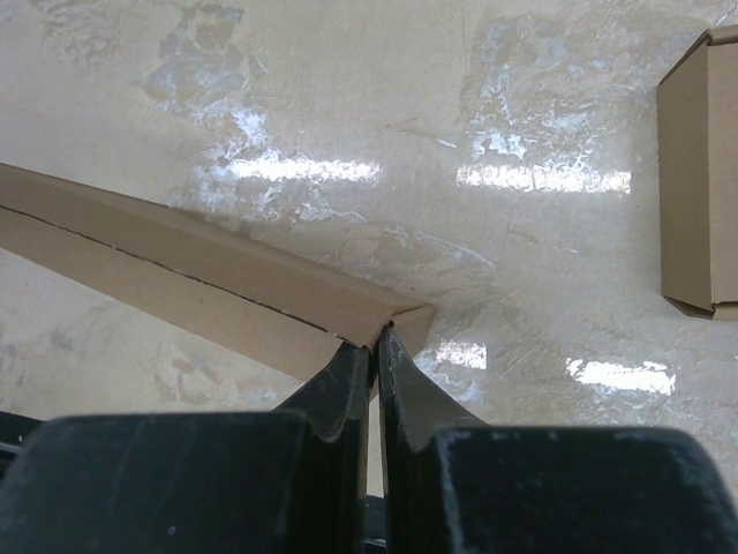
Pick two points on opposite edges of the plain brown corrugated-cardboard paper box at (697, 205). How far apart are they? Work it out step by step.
Actual span ≈ 11.4 cm
Opposite edges: (697, 42), (697, 315)
Span in the image = 315 − 42 = 273 px
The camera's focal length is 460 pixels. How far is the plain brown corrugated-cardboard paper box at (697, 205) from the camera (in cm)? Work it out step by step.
Distance from the camera = focal length × actual span / span in the image = 460 × 11.4 / 273 = 19.2 cm
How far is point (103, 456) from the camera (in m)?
0.032
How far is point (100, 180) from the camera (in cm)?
33.7
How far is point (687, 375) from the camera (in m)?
0.239
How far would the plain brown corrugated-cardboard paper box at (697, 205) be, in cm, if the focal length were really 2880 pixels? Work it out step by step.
Distance from the camera = focal length × actual span / span in the image = 2880 × 11.4 / 273 = 120.3 cm
